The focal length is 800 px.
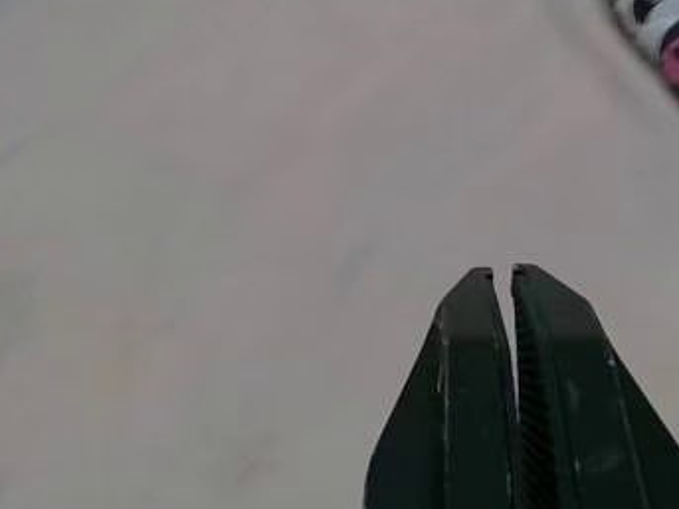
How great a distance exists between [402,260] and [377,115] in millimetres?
121

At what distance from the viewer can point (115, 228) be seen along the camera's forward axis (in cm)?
44.8

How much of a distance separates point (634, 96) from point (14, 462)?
350mm

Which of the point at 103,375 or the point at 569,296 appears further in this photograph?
the point at 103,375

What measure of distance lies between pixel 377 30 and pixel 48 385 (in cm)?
30.7

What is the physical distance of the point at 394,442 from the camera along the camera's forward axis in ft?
0.255

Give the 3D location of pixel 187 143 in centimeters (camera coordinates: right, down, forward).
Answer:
(-9.1, -6.8, 49.2)

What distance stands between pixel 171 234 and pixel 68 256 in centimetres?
5.6

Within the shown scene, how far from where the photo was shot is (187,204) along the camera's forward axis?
0.450 metres

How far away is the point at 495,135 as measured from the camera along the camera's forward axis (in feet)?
1.406

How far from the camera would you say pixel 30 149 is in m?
0.525

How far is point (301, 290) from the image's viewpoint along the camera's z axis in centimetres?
38.4

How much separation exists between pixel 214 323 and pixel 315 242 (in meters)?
0.063

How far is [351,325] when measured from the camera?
362 mm

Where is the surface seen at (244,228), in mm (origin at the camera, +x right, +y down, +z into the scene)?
(-48, -14, 424)

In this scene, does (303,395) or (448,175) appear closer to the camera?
(303,395)

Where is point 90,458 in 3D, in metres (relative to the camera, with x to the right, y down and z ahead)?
(-0.101, 0.083, 0.346)

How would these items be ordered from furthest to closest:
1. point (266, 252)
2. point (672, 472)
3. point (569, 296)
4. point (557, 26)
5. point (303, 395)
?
1. point (557, 26)
2. point (266, 252)
3. point (303, 395)
4. point (569, 296)
5. point (672, 472)

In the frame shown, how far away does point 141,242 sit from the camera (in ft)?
1.428

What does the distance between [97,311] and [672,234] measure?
27.5 cm

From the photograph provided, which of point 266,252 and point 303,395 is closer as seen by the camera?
point 303,395

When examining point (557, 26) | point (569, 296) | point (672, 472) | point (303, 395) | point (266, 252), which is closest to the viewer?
point (672, 472)

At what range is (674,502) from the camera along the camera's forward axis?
0.070m
